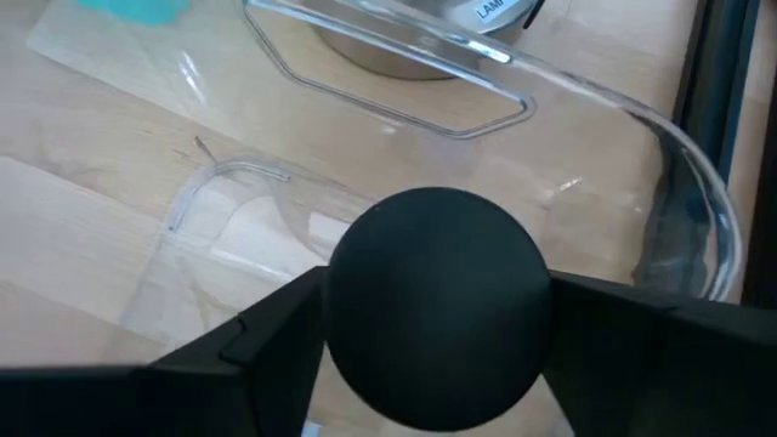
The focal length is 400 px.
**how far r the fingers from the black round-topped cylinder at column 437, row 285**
About 34 mm.

